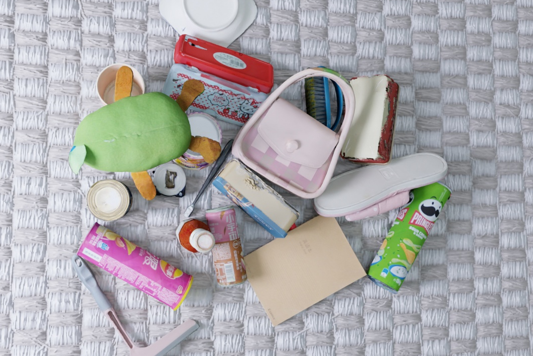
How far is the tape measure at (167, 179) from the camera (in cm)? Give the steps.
Edge pixels: (170, 161), (169, 196)
Physical span across the view ≈ 6.6 cm
Span in the image = √((170 - 169)² + (196 - 161)²) = 35 px
Focal length ≈ 460 px
Distance from the camera = focal length · physical span / span in the image = 460 · 6.6 / 35 = 86.7 cm
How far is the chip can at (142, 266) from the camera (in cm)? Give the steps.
Edge pixels: (85, 237), (187, 294)
Physical span across the view ≈ 21.6 cm
Span in the image = √((187 - 85)² + (294 - 237)²) = 117 px
Distance from the camera = focal length · physical span / span in the image = 460 · 21.6 / 117 = 84.9 cm
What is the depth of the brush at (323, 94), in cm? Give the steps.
Edge pixels: (326, 67), (321, 123)
Physical span across the view ≈ 11.1 cm
Span in the image = √((326 - 321)² + (123 - 67)²) = 56 px
Distance from the camera = focal length · physical span / span in the image = 460 · 11.1 / 56 = 91.2 cm
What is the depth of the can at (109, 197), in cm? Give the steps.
Edge pixels: (86, 200), (132, 200)
Physical span across the view ≈ 8.3 cm
Span in the image = 132 - 86 = 46 px
Distance from the camera = focal length · physical span / span in the image = 460 · 8.3 / 46 = 83.0 cm
